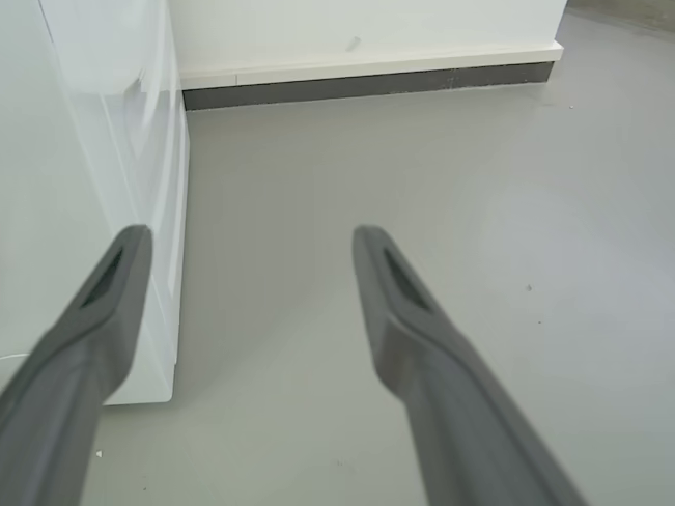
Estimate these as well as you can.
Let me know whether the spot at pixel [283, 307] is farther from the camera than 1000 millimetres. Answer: No.
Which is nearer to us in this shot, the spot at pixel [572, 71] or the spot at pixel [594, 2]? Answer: The spot at pixel [572, 71].
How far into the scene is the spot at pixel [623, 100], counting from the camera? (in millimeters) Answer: 1021 millimetres.
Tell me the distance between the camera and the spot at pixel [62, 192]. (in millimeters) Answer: 297 millimetres.
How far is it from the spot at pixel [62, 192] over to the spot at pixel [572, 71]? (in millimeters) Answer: 1067 millimetres.
